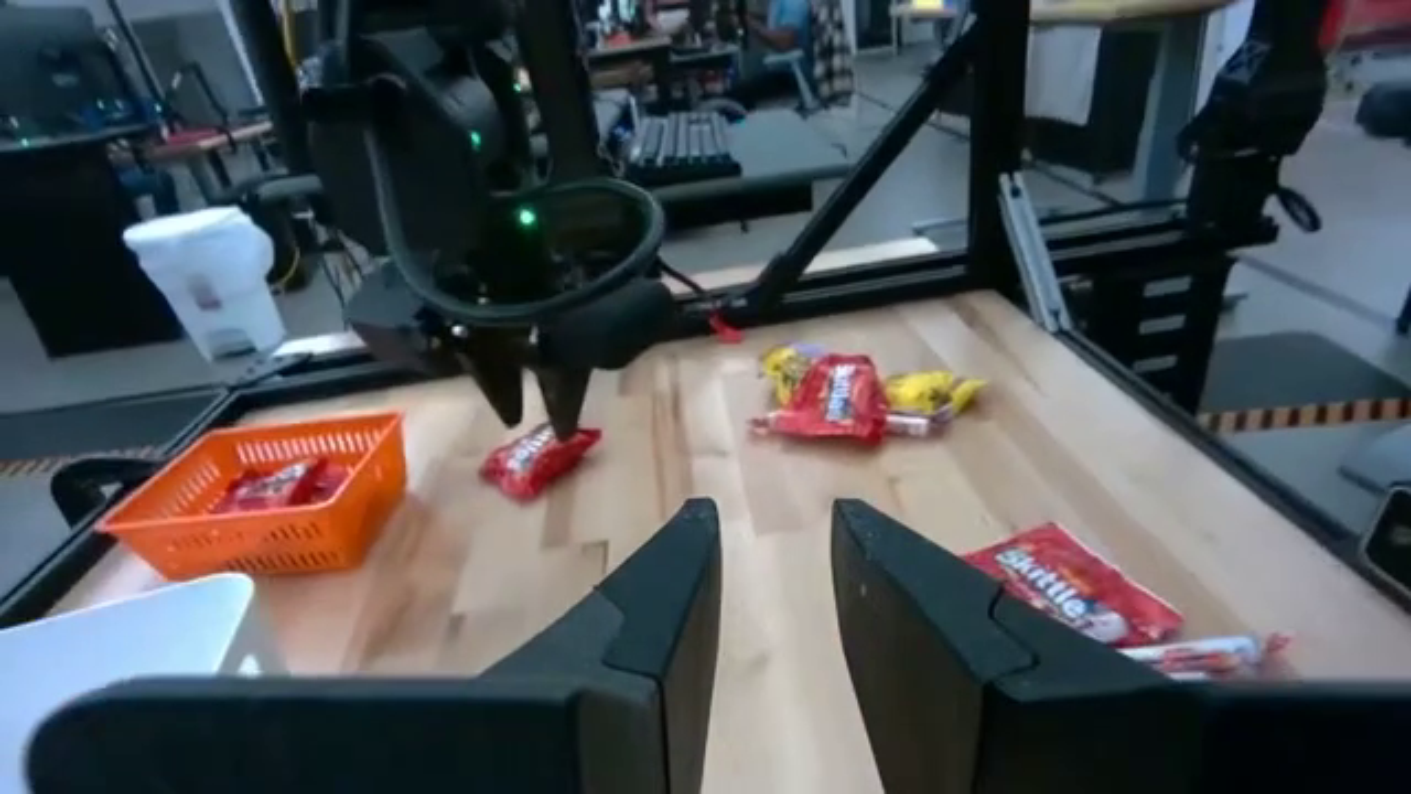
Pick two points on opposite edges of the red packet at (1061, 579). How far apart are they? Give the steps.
True span ≈ 8.1 cm
Endpoints: (1007, 541), (1151, 643)
Span in pixels = √((1151 − 1007)² + (643 − 541)²) = 176 px
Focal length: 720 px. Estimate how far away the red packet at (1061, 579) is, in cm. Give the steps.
Depth = focal length × true span ÷ span in pixels = 720 × 8.1 ÷ 176 = 33.1 cm
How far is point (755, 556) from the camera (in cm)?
40.4
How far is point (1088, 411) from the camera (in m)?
0.480
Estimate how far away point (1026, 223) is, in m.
0.621
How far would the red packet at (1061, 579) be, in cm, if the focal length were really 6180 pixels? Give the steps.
Depth = focal length × true span ÷ span in pixels = 6180 × 8.1 ÷ 176 = 284.4 cm
